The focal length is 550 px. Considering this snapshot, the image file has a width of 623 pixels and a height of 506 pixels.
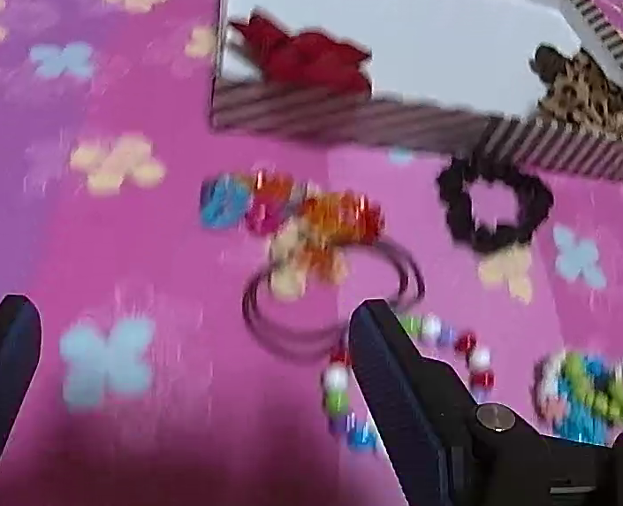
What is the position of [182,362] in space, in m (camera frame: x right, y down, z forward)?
(-0.048, 0.042, 0.202)

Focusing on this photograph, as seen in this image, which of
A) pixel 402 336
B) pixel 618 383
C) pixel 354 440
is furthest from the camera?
pixel 618 383

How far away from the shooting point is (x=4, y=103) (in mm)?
252

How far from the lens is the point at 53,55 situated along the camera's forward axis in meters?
0.28

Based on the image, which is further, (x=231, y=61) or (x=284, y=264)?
(x=231, y=61)

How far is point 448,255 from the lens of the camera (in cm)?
26.0

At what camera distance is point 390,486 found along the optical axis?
19.3 cm

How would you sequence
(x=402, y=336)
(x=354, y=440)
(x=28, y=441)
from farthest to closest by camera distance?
(x=354, y=440) → (x=28, y=441) → (x=402, y=336)

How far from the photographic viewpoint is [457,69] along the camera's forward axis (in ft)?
1.15

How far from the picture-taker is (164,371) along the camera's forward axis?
0.20 m

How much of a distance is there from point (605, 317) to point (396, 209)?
13.1 cm

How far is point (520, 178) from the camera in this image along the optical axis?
0.945ft

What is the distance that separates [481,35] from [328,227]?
247 millimetres

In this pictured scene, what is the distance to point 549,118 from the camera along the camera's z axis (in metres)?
0.32

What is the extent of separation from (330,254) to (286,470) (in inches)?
3.73

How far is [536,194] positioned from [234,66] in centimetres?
18.5

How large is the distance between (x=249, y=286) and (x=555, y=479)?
16.5 cm

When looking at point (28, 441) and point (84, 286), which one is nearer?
point (28, 441)

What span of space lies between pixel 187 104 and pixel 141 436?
0.18 m

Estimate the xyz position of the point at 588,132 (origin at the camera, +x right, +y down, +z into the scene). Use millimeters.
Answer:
(165, -62, 284)

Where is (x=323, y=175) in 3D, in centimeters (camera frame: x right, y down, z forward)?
(0.6, -3.8, 27.2)

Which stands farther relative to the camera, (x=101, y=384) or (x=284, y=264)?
(x=284, y=264)

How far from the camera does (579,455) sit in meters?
0.08
